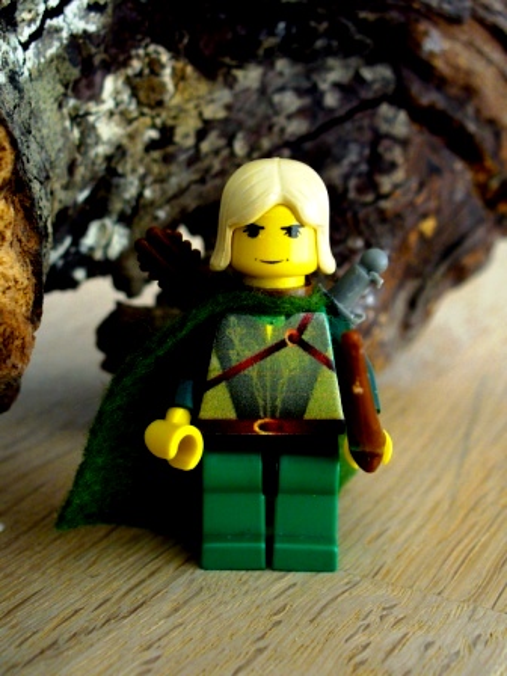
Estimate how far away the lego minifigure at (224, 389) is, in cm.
10.5
